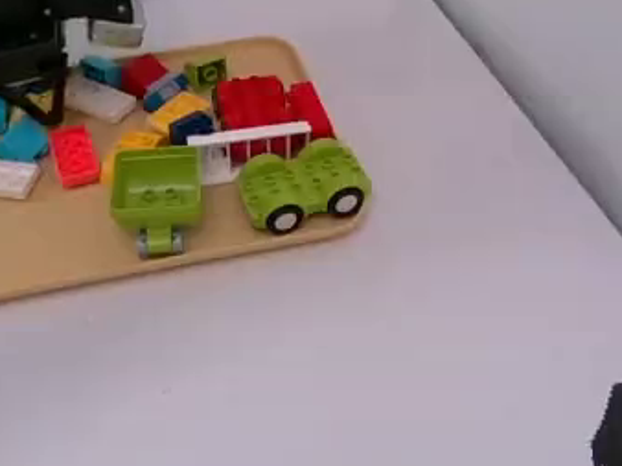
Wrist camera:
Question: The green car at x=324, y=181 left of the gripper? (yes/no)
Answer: no

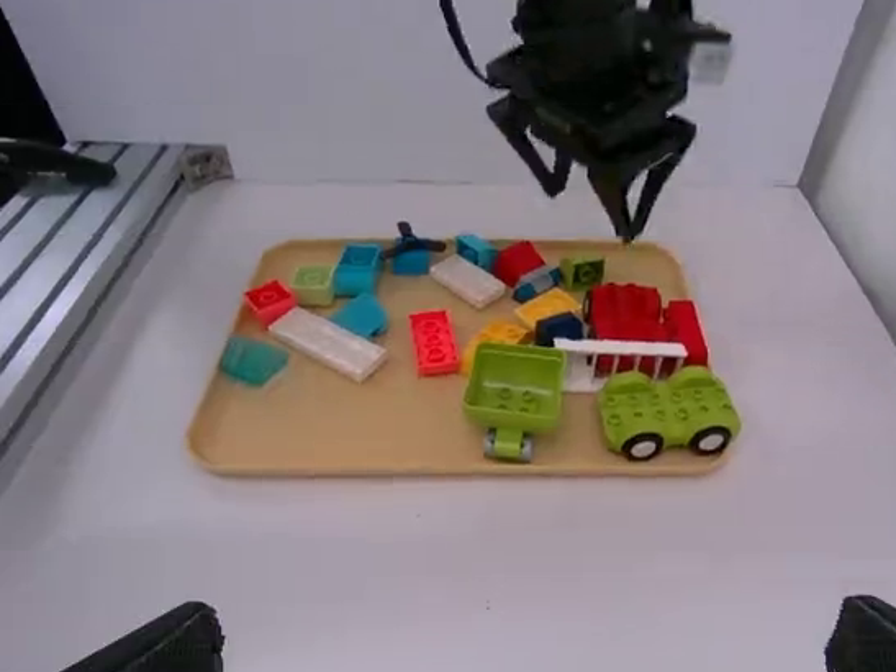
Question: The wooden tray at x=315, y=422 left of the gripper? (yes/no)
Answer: yes

